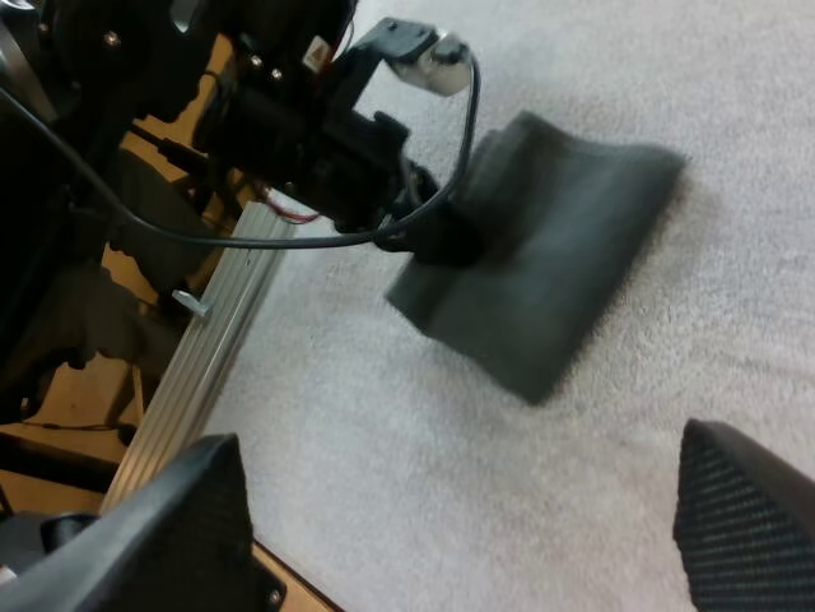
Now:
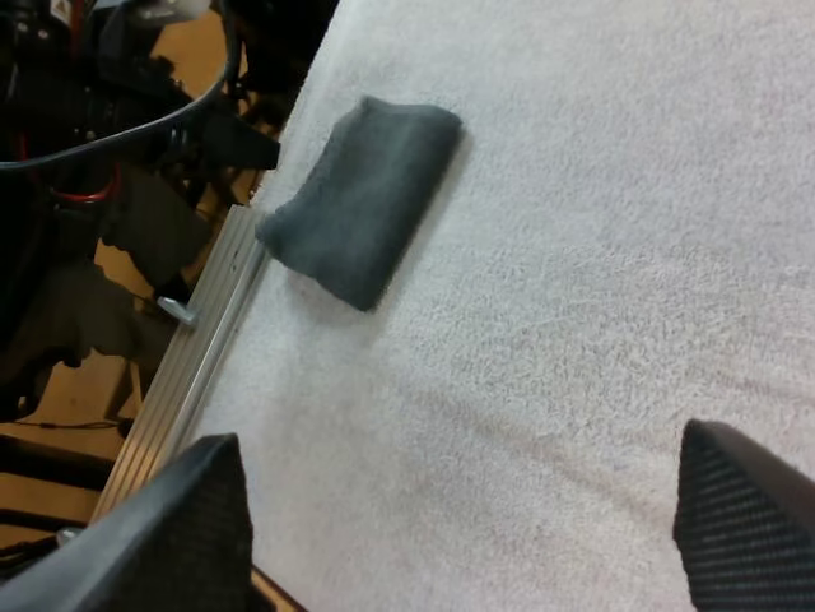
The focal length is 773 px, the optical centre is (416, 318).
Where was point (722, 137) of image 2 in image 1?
[727, 133]
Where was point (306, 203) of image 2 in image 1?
hidden
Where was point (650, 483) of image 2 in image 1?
[654, 459]
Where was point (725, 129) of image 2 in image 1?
[730, 126]
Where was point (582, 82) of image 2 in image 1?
[592, 83]
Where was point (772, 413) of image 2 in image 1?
[773, 390]
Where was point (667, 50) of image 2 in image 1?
[675, 53]
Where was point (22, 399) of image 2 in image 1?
[24, 401]
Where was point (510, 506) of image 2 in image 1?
[518, 484]
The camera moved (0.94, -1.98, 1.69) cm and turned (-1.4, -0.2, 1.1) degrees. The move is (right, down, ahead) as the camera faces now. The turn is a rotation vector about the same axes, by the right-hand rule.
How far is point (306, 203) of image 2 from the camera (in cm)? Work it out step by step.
Same point in image 1: hidden, so can't triangulate
Depth by eye ≈ 60.2 cm
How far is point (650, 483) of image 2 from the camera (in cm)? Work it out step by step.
Same point in image 1: (654, 459)
Lens distortion: small
Without the rotation = (654, 459) rotated by (1.4, 0.2, -1.1) degrees = (658, 435)
Disparity in y = 435 − 483 = -48 px
Pixels from centre = 435 − 318 = 117 px
Depth = (focal length × move down − pixels from centre × move ahead) / disparity = (773 × (-1.98) − 117 × 1.69) / (-48) = (-1530.54 − 197.73) / (-48) = -1728.27 / (-48) = 36.0 cm
